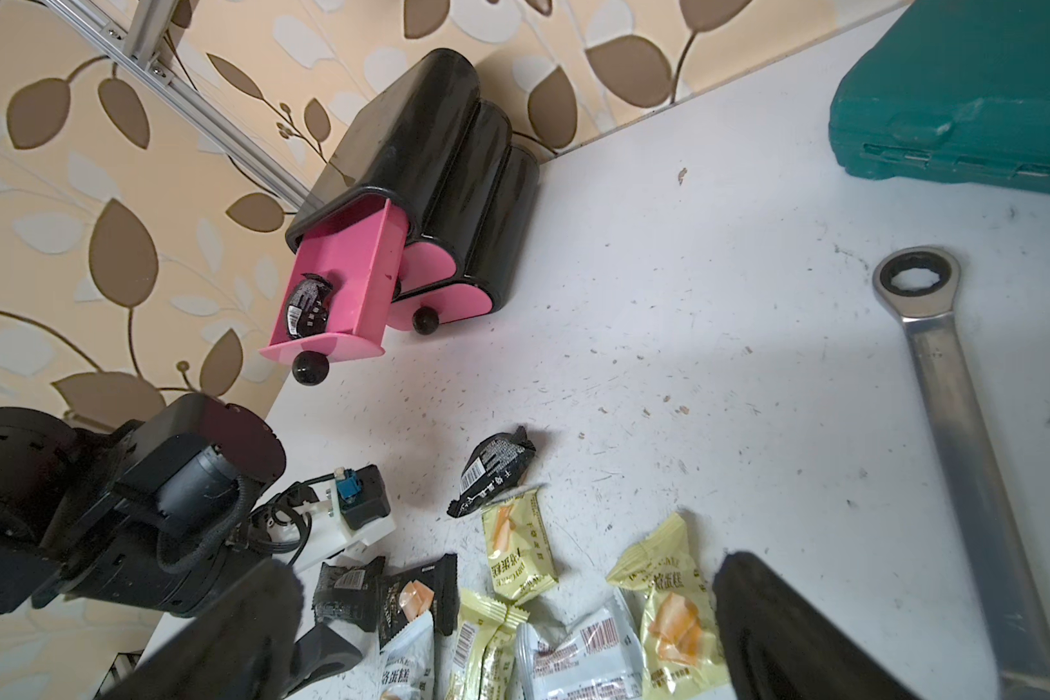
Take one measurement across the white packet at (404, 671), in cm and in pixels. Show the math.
Actual span ≈ 3.6 cm
Edge pixels: (382, 670), (433, 674)
Span in the image = sqrt((433 - 382)^2 + (674 - 670)^2) = 51 px
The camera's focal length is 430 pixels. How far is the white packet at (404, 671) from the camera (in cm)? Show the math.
Depth = focal length * actual span / span in the image = 430 * 3.6 / 51 = 30.4 cm
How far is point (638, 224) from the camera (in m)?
0.408
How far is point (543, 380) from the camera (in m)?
0.383
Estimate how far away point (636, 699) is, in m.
0.220
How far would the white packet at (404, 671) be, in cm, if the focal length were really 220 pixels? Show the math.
Depth = focal length * actual span / span in the image = 220 * 3.6 / 51 = 15.5 cm
